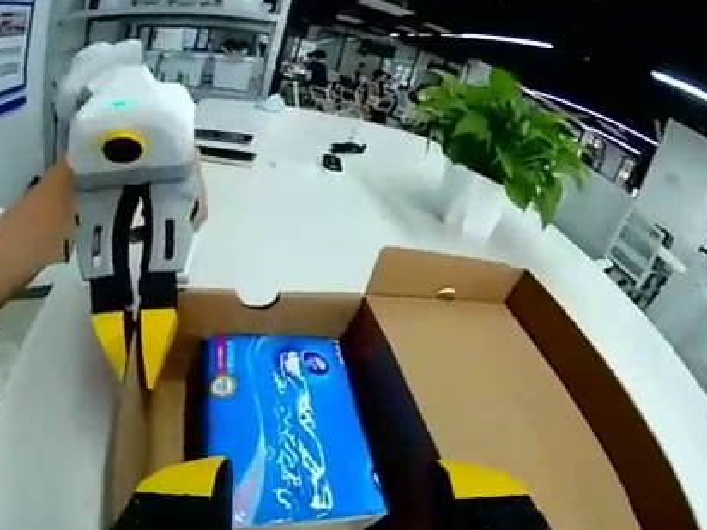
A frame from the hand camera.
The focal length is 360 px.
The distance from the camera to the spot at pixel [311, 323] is ten inches.
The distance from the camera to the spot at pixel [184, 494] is three inches.
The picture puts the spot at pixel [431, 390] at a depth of eight inches.
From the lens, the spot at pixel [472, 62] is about one hundred eighty-four inches away.
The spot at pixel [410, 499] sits seven inches from the camera.
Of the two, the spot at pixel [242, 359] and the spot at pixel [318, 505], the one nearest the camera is the spot at pixel [318, 505].
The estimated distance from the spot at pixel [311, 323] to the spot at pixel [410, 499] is five inches.
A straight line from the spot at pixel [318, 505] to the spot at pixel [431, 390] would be four inches long.
